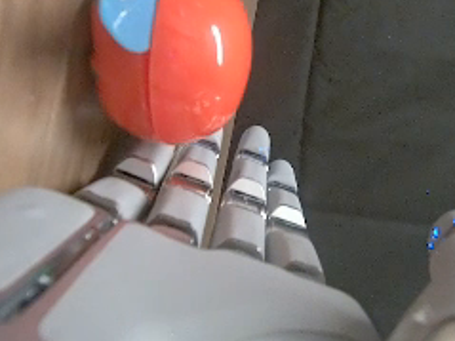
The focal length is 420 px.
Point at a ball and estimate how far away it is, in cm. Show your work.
Location: (172, 46)
Opposite edges: (94, 69), (251, 30)
Size in the image = √((251 - 94)² + (69 - 30)²) = 162 px
Real size ≈ 4.7 cm
Distance from the camera = focal length × real size / size in the image = 420 × 4.7 / 162 = 12.2 cm
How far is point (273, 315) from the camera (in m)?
0.066
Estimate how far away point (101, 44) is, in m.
0.113
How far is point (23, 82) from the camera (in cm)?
10.1
